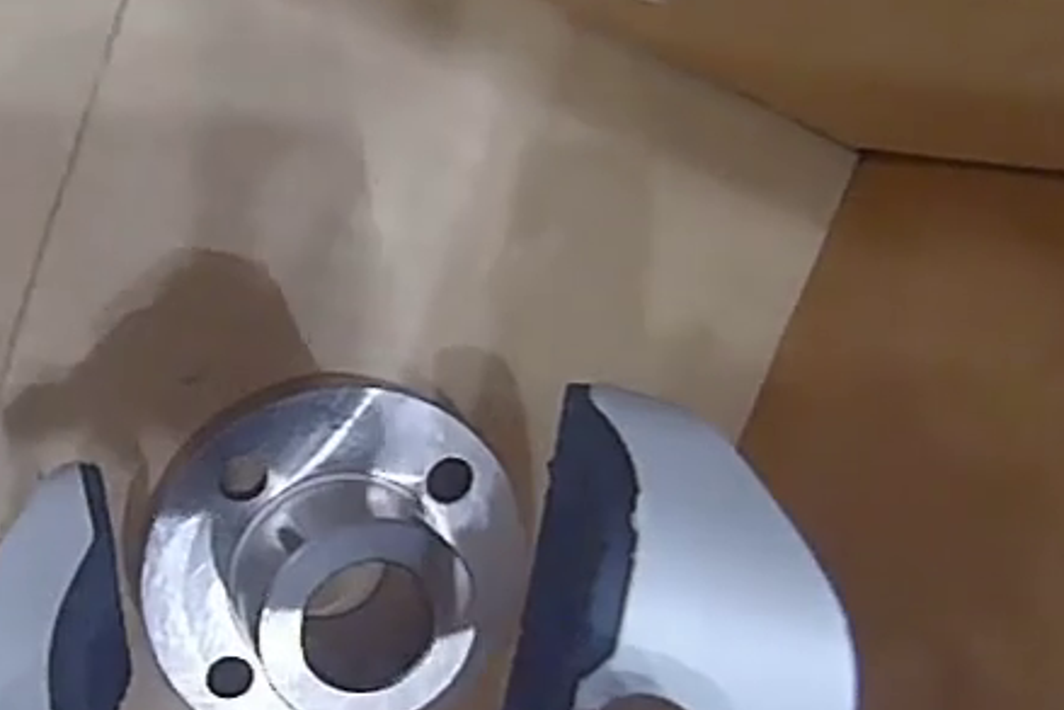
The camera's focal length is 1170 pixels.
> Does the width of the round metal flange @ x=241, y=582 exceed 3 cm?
Yes
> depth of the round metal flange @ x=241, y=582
Around 160 mm
